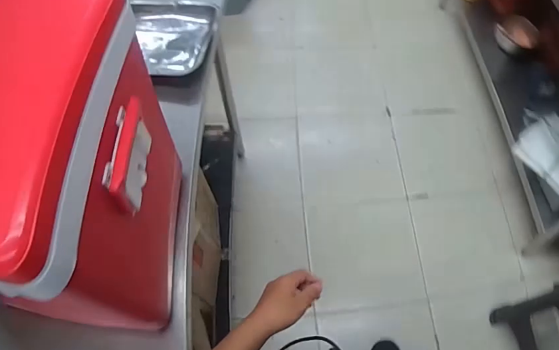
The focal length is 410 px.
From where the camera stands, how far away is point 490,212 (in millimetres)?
1450

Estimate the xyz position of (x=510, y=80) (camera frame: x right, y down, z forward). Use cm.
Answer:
(97.2, -39.6, 151.4)

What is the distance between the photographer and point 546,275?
1.321 meters

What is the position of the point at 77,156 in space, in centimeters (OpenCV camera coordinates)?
(-17.1, -1.1, 31.4)

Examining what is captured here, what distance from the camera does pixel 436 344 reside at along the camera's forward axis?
4.143 feet

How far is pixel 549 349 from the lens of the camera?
961mm

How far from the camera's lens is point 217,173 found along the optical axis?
4.525ft

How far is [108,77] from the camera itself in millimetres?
360

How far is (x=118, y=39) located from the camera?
37.3 cm

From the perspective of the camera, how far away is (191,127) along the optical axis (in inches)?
28.55

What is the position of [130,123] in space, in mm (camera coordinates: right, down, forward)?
(-147, -46, 381)

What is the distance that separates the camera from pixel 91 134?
334mm
